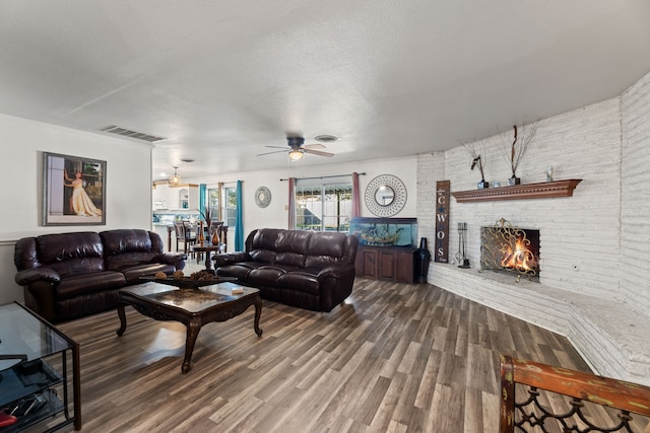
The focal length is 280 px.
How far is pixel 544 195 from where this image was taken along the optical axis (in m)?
3.35

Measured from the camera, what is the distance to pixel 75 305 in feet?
10.3

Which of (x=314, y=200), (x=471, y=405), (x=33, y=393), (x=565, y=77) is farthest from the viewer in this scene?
(x=314, y=200)

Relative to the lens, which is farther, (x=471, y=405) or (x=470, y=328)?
(x=470, y=328)

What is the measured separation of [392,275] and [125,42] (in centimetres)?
476

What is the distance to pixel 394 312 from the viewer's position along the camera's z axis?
3555 mm

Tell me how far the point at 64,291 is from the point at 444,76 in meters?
4.33

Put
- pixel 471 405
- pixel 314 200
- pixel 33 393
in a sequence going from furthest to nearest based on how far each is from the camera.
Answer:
1. pixel 314 200
2. pixel 471 405
3. pixel 33 393

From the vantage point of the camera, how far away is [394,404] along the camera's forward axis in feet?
6.12

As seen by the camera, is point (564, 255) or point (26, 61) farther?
point (564, 255)

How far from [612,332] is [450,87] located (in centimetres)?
237

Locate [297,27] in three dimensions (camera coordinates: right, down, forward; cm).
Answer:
(-18, -119, 177)

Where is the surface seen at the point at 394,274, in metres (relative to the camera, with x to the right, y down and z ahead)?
(1.27, 1.06, 5.17)

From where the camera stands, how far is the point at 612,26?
5.80ft

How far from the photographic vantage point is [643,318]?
2377 mm

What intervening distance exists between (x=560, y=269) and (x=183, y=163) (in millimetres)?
6983

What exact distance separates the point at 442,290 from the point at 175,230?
6600 millimetres

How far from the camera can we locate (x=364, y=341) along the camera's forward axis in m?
2.76

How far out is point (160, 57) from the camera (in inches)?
82.7

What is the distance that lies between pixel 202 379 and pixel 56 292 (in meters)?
2.19

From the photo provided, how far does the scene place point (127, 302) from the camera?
2705 mm

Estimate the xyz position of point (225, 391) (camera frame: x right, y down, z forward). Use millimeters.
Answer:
(-688, 1221, 1963)

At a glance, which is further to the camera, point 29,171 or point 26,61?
point 29,171
